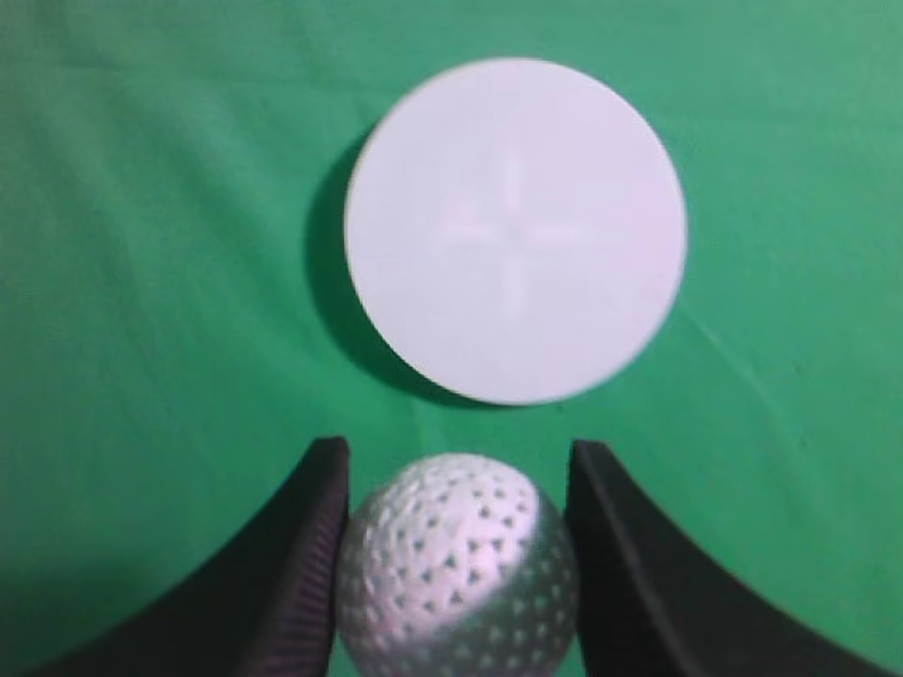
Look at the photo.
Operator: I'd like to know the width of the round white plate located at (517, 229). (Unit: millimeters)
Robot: 121 mm
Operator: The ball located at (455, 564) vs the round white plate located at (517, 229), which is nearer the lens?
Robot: the ball
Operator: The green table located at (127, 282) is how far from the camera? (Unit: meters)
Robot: 0.29 m
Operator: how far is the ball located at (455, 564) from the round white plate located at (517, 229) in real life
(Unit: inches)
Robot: 7 in
